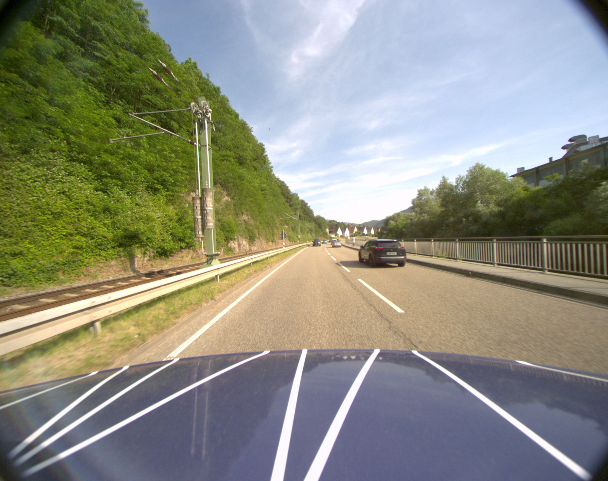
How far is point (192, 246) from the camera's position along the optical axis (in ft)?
60.0

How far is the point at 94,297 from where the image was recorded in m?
6.58

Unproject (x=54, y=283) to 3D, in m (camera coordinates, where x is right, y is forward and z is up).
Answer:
(-11.14, 9.48, -1.80)

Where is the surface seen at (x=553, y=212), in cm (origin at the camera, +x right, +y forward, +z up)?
(2813, 2420, 338)

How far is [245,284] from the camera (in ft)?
26.1

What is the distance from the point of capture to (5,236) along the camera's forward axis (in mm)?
8968

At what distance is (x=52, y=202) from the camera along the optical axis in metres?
11.2

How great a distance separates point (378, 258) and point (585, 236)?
23.0 metres

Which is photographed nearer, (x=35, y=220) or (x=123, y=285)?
(x=123, y=285)

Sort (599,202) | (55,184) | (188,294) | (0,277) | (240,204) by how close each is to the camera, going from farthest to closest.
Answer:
(240,204) → (599,202) → (55,184) → (0,277) → (188,294)

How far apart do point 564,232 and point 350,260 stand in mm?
20988

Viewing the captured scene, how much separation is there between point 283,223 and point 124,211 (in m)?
52.9

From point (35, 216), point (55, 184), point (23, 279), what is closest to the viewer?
point (23, 279)

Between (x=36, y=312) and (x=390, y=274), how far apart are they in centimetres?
1201

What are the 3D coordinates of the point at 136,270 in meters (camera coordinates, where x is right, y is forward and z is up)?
(-10.38, 13.11, -1.69)

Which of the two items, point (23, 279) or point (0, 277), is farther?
point (23, 279)

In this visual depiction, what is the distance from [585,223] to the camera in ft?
66.8

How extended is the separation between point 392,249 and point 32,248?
16.6 m

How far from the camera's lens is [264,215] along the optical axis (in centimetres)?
4356

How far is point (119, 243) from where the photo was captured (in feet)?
40.2

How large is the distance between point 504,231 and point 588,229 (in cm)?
1018

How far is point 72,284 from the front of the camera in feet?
32.2
